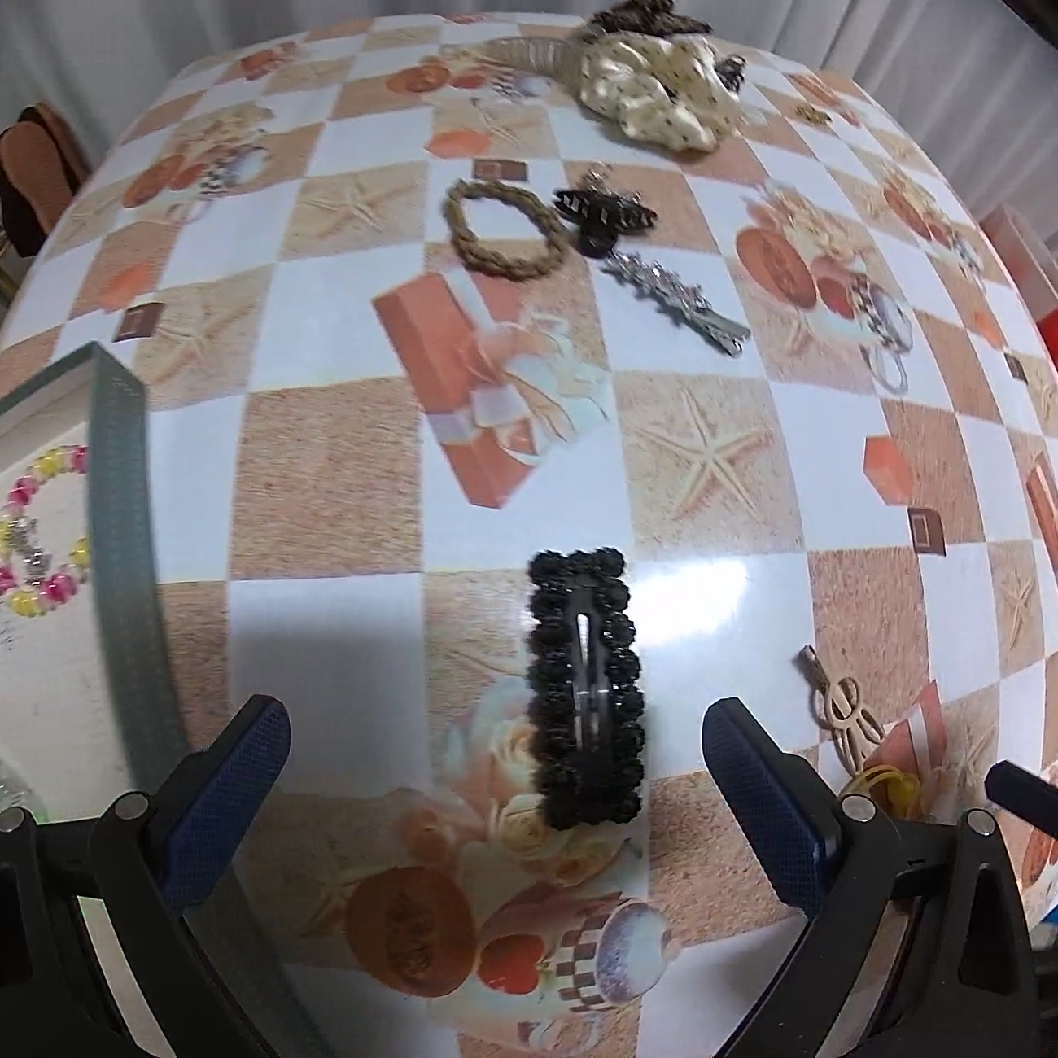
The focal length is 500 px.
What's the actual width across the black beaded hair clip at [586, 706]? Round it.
about 1 in
